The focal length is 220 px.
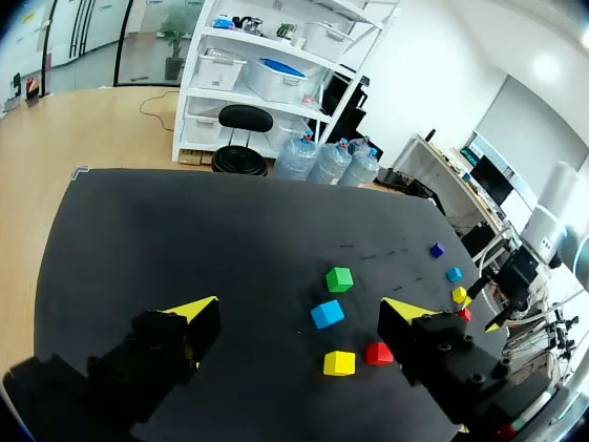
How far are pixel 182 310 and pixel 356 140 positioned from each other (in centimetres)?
212.9

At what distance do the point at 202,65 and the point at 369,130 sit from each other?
1.96 meters

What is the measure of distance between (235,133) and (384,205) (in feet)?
4.42

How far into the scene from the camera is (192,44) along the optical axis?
0.86 meters

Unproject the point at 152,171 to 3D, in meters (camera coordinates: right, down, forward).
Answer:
(-0.270, -0.093, 0.351)

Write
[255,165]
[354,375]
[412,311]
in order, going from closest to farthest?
[412,311], [354,375], [255,165]

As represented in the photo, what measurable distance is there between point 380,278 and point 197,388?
36.5 cm

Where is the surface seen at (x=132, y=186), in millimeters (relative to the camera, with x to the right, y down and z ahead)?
(-285, -60, 310)

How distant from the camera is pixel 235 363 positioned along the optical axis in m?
0.22

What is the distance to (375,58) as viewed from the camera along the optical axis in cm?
165.0

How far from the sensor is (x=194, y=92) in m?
1.10

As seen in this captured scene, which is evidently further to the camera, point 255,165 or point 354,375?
point 255,165

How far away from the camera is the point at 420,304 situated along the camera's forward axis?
1.290 feet

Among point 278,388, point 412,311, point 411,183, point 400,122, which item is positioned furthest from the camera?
point 411,183

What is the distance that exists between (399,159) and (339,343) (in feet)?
9.77

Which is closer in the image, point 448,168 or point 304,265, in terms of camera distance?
point 304,265

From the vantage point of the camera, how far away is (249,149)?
121.5cm

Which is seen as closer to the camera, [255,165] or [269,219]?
[269,219]

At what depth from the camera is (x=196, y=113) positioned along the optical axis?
141.0 cm

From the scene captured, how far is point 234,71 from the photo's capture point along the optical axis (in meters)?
1.09

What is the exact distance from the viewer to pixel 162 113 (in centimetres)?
178.9

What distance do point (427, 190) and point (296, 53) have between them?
8.308ft

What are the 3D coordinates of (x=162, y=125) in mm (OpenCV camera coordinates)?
(-1246, -893, 1664)
